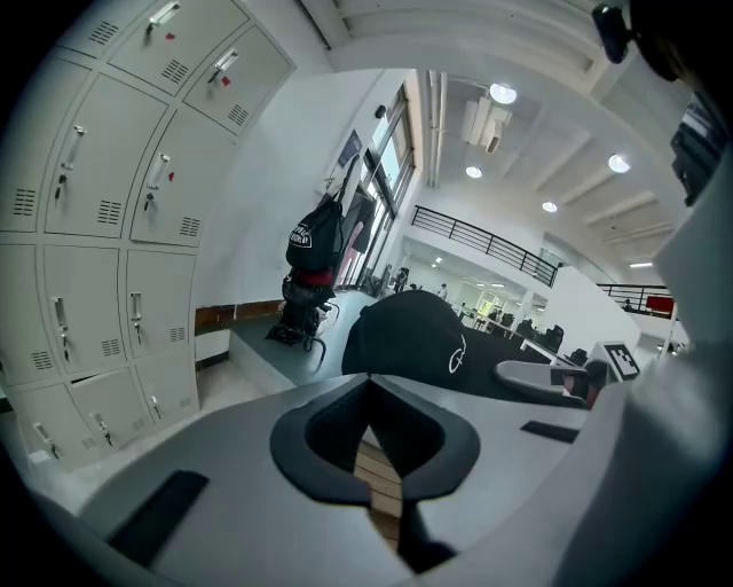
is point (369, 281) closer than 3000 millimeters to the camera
Nope.
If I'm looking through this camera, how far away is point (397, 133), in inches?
127.8 inches.
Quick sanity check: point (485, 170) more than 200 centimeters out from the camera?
Yep.
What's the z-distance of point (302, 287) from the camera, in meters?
1.125 meters.
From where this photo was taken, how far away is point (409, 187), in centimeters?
516.7 centimeters.
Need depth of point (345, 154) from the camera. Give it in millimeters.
1597 millimeters.
